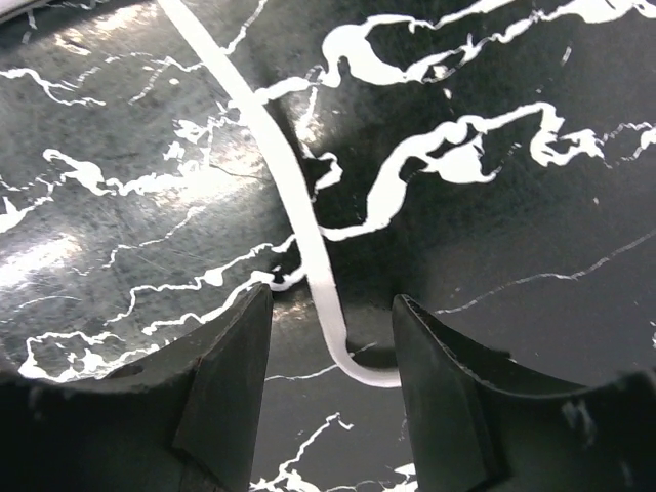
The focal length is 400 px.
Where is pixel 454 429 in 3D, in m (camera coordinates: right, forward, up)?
(0.024, 0.078, -0.035)

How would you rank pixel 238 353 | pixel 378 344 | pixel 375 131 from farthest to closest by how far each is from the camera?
pixel 378 344
pixel 375 131
pixel 238 353

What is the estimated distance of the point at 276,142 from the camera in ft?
0.440

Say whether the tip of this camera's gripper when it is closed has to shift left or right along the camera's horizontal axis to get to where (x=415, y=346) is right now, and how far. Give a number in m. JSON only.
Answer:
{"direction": "right", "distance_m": 0.025}

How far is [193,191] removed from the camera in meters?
0.141

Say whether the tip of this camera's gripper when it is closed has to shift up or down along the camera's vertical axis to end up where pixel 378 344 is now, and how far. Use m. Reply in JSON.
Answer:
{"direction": "down", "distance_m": 0.018}

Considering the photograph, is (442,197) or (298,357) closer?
(442,197)

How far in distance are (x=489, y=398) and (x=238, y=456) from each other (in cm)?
8.1

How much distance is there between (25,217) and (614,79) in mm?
207

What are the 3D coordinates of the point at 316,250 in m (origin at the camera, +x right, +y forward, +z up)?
(-0.006, 0.147, 0.000)

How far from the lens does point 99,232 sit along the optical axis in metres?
0.148

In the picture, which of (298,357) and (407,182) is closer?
(407,182)

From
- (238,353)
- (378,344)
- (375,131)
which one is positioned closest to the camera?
(238,353)

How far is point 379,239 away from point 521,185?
5.1 cm

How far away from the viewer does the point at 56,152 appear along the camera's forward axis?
0.453 ft

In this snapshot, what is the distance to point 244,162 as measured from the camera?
137mm

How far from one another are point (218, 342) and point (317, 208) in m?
0.063

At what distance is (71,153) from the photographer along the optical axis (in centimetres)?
13.8

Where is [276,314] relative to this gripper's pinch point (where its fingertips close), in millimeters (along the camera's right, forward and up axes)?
(-20, 8, -6)

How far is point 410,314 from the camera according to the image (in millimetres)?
123

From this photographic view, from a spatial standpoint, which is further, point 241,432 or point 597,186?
point 597,186

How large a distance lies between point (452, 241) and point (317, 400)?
8.8 cm

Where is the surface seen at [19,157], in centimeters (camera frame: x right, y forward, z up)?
(-11.0, 13.9, 3.3)

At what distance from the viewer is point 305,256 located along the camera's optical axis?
0.485 ft

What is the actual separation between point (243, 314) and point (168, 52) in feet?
0.280

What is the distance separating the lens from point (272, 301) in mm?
155

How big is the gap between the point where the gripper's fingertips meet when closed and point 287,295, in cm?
1.6
